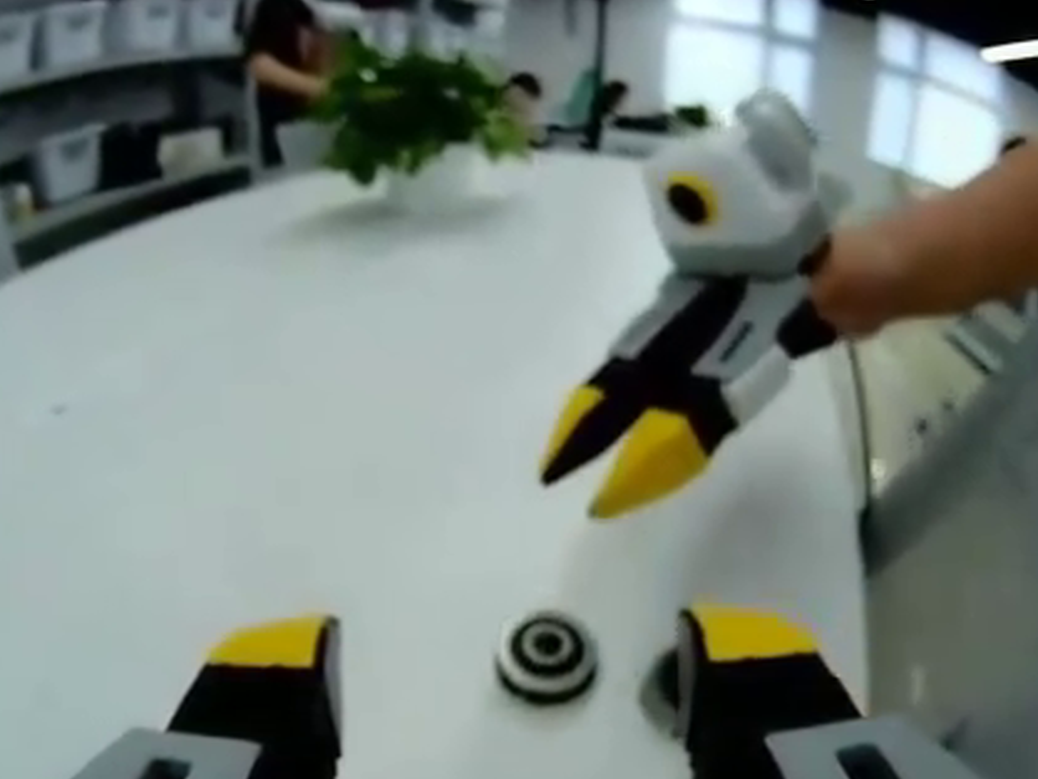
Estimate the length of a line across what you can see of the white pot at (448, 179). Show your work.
Physical size ≈ 15.1 cm
Opposite edges: (392, 203), (477, 168)
Size in the image = sqrt((477 - 392)^2 + (203 - 168)^2) = 92 px
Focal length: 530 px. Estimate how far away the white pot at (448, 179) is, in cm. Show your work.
Distance from the camera = focal length * physical size / size in the image = 530 * 15.1 / 92 = 87.0 cm
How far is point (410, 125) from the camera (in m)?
0.710
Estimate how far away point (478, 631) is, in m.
0.219
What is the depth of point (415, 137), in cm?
72.3
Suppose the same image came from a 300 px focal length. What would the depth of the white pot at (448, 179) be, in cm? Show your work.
Distance from the camera = focal length * physical size / size in the image = 300 * 15.1 / 92 = 49.2 cm
